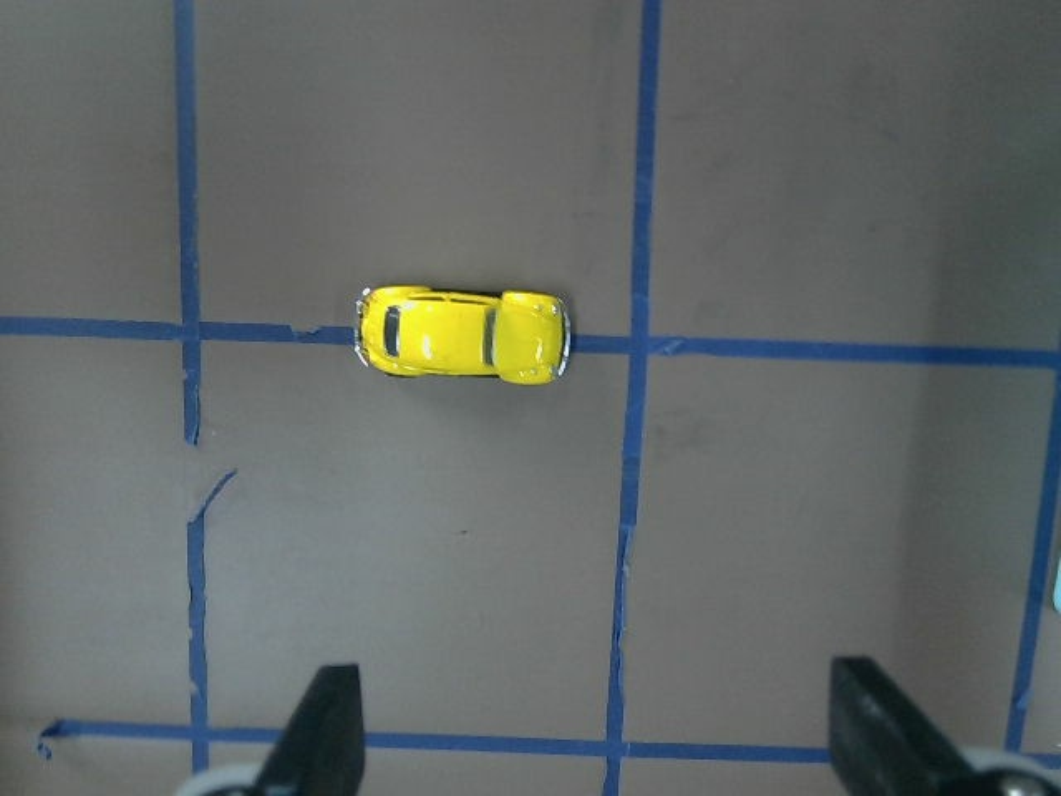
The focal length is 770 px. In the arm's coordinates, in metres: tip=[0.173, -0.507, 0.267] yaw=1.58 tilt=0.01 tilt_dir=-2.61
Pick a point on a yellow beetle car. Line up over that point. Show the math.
Yellow beetle car: pixel (509, 335)
Where the gripper would land: (560, 461)
Gap right in the image ≈ -0.026 m
Gap up in the image ≈ 0.071 m
Image right, in the arm's axes = (cos(yaw), sin(yaw)) = (cos(1.58), sin(1.58)) = (-0.009, 1.000)
Image up, in the arm's axes = (-sin(yaw), cos(yaw)) = (-1.000, -0.009)
Move = gap right · image right + gap up · image up = -0.026 · (-0.009, 1.000) + 0.071 · (-1.000, -0.009) = (-0.071, -0.027) m
Target = tip + move = (0.173, -0.507) + (-0.071, -0.027) = (0.102, -0.534) m
Length of the move = √((-0.071)² + (-0.027)²) = 0.076 m
Lined up before moving (within 0.02 m)? 0.076 ≥ 0.02, so no
